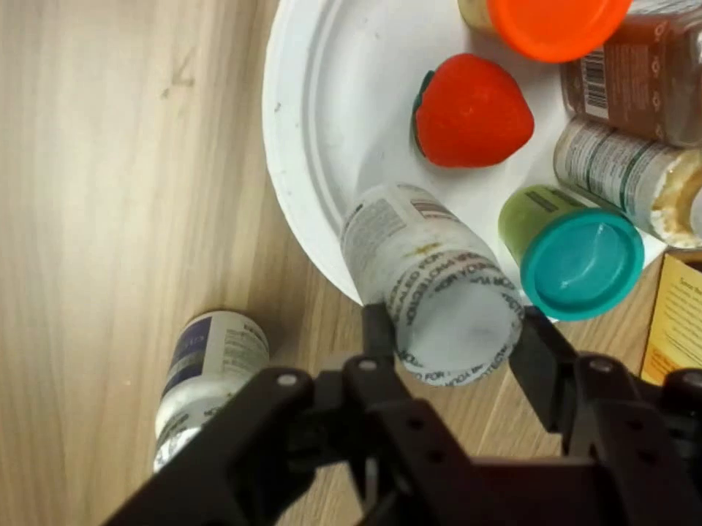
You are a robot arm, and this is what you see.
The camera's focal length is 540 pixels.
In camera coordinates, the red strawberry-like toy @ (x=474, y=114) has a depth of 20.0 cm.
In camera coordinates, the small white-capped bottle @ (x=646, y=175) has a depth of 19.4 cm.
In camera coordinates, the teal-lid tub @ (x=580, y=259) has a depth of 22.8 cm.
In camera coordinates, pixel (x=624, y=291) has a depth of 22.8 cm.
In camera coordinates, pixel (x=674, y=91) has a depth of 17.2 cm.
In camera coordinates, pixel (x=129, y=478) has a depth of 30.7 cm.
